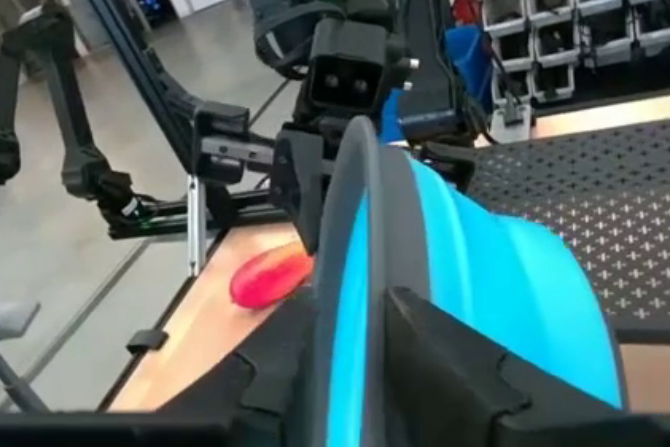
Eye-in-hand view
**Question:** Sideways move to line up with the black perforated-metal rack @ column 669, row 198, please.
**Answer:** 9.9 inches right

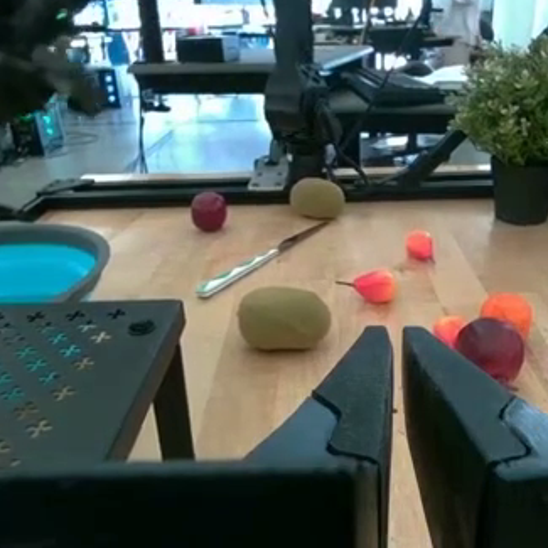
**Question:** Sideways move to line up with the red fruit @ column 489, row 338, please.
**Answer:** 3.4 inches right

